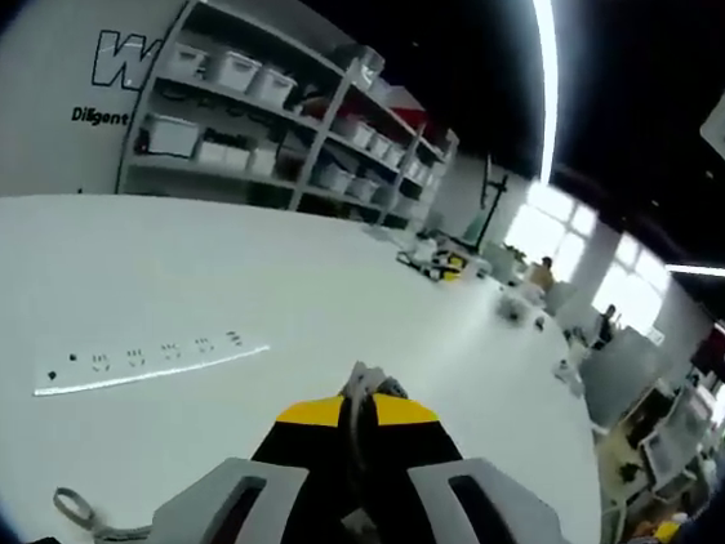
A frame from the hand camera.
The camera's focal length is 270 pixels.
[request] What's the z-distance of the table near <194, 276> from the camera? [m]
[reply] The table near <194, 276> sits about 0.373 m away.
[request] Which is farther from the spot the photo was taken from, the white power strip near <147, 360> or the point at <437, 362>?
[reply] The point at <437, 362>, by depth.
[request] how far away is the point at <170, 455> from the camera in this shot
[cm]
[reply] The point at <170, 455> sits about 13.7 cm away.
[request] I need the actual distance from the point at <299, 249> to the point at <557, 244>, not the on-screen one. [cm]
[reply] Straight line: 557.8 cm.
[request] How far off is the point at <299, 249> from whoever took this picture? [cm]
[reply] About 68.6 cm from the camera.
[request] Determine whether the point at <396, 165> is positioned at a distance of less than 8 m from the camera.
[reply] yes
